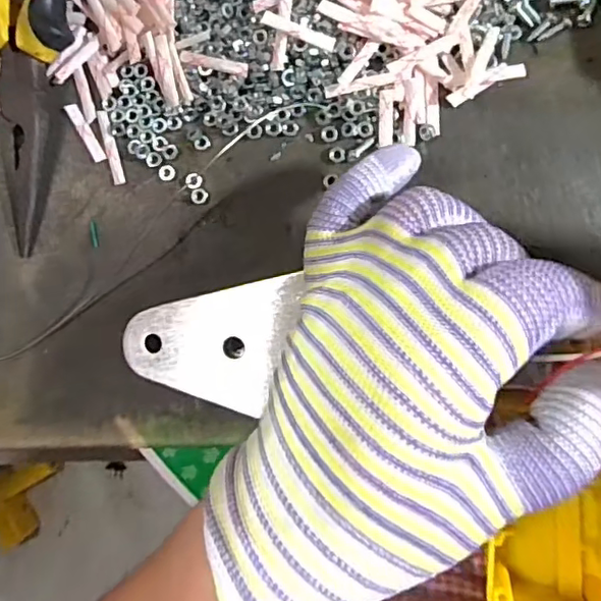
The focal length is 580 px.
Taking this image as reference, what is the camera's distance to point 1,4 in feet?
0.77

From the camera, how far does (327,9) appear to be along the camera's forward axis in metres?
0.23

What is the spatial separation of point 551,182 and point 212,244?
0.15 meters

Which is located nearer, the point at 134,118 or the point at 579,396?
the point at 579,396

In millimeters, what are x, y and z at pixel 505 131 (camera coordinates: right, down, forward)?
(87, -74, 244)

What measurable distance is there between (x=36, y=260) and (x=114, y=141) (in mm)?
66

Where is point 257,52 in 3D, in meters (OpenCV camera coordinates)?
(-0.019, -0.109, 0.234)

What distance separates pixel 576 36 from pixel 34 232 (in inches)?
10.11

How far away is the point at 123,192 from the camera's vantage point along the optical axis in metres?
0.26

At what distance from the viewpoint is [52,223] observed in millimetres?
265

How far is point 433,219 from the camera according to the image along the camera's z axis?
19.5 cm

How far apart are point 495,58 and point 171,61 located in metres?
0.14

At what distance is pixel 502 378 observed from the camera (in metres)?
0.17

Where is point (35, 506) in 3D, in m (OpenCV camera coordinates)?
(-0.464, 0.333, 1.104)

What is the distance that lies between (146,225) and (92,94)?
68 millimetres

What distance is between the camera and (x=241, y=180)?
0.26m

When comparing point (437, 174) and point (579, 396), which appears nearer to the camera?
point (579, 396)

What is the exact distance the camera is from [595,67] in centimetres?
23.9

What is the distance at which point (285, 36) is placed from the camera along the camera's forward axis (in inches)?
8.95

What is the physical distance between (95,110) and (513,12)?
193mm
